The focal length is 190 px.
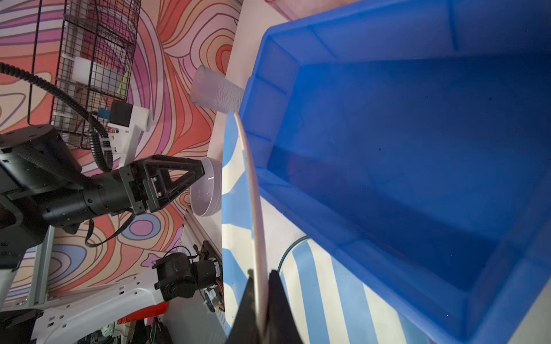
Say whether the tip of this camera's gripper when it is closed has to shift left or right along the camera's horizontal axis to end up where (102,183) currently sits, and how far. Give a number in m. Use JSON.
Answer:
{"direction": "left", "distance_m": 0.223}

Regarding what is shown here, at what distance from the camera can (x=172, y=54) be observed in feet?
1.982

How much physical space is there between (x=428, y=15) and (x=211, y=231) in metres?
0.599

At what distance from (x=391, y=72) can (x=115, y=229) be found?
31.70 inches

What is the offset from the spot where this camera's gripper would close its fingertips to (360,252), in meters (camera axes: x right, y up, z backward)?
(0.099, -0.027, -0.101)

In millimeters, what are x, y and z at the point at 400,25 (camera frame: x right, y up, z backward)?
(145, 145, -205)

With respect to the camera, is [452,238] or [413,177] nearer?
[452,238]

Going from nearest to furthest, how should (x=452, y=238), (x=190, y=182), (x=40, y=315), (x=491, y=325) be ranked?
(x=491, y=325), (x=452, y=238), (x=190, y=182), (x=40, y=315)

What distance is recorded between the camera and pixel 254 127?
1.194ft

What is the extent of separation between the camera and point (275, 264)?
0.373 metres

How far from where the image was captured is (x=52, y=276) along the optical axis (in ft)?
1.864

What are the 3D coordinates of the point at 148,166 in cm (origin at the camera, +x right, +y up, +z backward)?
(-15.5, 0.5, -25.8)

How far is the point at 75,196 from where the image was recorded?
25.5 cm

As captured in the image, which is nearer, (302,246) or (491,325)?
(491,325)

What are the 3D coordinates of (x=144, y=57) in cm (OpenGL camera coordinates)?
(-35.3, 31.3, -56.6)

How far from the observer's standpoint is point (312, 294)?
0.276 m

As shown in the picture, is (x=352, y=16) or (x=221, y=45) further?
(x=221, y=45)

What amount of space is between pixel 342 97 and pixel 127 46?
0.571m

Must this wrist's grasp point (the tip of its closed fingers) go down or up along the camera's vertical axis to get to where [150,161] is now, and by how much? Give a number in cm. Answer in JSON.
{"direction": "up", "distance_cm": 6.3}

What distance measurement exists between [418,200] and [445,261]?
0.060 metres

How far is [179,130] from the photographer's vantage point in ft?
2.216

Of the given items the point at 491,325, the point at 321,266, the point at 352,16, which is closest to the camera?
the point at 491,325

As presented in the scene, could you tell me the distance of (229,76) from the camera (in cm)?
62.7

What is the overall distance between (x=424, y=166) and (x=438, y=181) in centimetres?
1.9

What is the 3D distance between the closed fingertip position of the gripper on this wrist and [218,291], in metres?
0.478

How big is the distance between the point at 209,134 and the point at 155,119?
18.5 cm

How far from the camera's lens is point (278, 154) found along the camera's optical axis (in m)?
0.391
